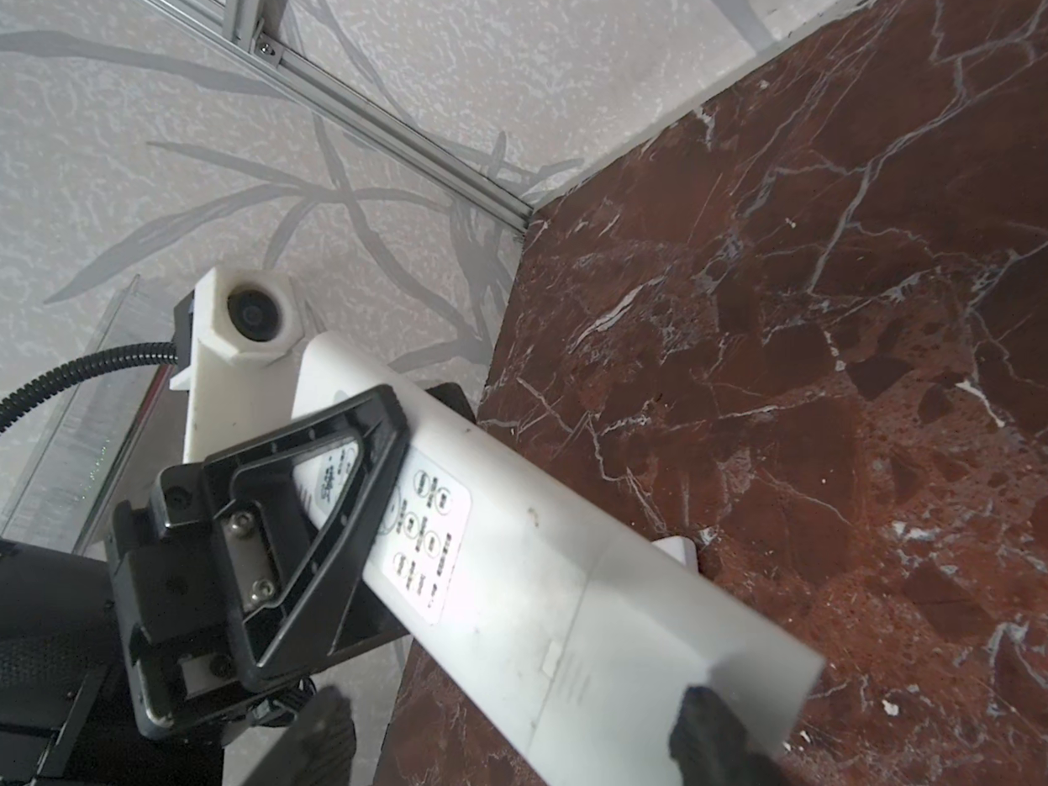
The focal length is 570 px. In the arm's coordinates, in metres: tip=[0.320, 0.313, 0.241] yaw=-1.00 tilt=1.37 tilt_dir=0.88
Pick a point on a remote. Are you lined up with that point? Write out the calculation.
Remote: pixel (560, 578)
Spot straight below the gripper: (613, 734)
Error right in the image ~ 0.003 m
Error up in the image ~ 0.023 m
Image right, in the arm's axes = (cos(yaw), sin(yaw)) = (cos(-1.00), sin(-1.00)) = (0.540, -0.841)
Image up, in the arm's axes = (-sin(yaw), cos(yaw)) = (0.841, 0.540)
Move = error right * image right + error up * image up = 0.003 * (0.540, -0.841) + 0.023 * (0.841, 0.540) = (0.021, 0.010) m
Target = tip + move = (0.320, 0.313) + (0.021, 0.010) = (0.341, 0.323) m
Distance to move = sqrt(0.021**2 + 0.010**2) = 0.023 m
Lined up (within 0.02 m)? 0.023 >= 0.02, so no
